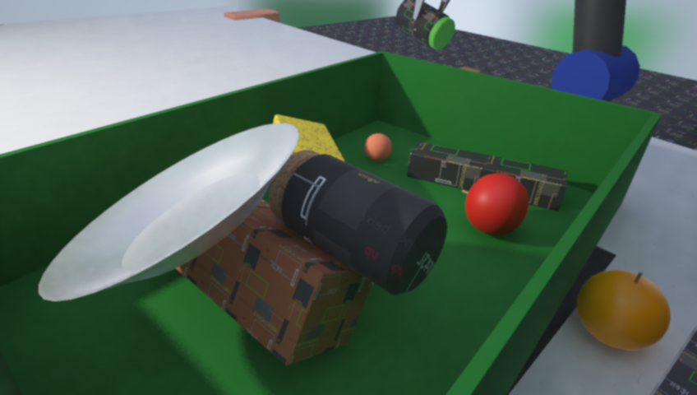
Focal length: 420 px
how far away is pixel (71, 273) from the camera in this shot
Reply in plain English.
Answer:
27.0 cm or so.
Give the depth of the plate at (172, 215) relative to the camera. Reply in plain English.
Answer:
32.3 cm from the camera.
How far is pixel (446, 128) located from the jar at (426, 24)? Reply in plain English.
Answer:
Around 38.1 cm, point to point.
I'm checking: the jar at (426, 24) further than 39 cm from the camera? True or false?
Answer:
True.
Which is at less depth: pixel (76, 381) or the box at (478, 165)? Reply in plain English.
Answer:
Pixel (76, 381), by the look of it.
